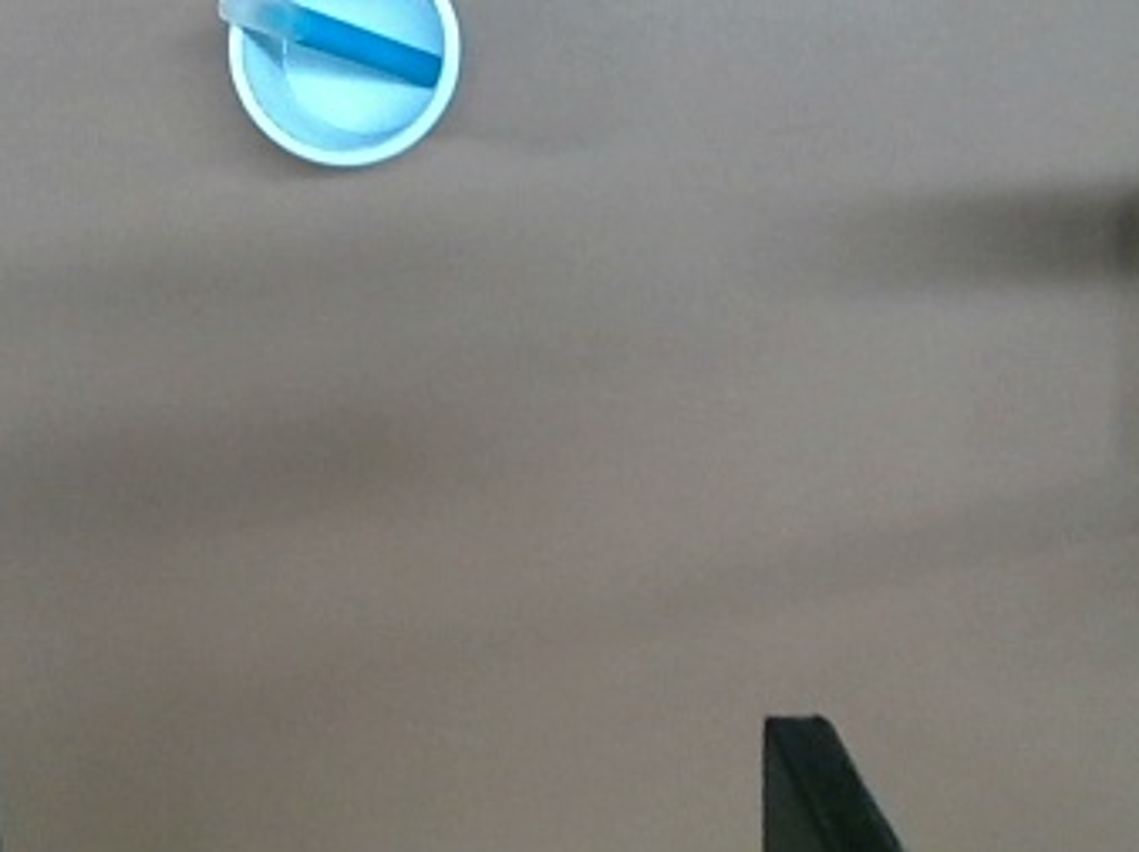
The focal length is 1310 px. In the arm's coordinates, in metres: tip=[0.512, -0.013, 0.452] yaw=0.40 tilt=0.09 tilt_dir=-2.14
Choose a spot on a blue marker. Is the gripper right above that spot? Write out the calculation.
Blue marker: pixel (362, 48)
Where the gripper would land: (508, 232)
Offset right in the image ~ -0.059 m
Offset up in the image ~ 0.086 m
Image right, in the arm's axes = (cos(yaw), sin(yaw)) = (cos(0.40), sin(0.40)) = (0.921, 0.389)
Image up, in the arm's axes = (-sin(yaw), cos(yaw)) = (-0.389, 0.921)
Move = offset right * image right + offset up * image up = -0.059 * (0.921, 0.389) + 0.086 * (-0.389, 0.921) = (-0.088, 0.056) m
Target = tip + move = (0.512, -0.013) + (-0.088, 0.056) = (0.424, 0.043) m
Distance to move = sqrt((-0.088)**2 + 0.056**2) = 0.104 m
Lined up (within 0.02 m)? 0.104 >= 0.02, so no
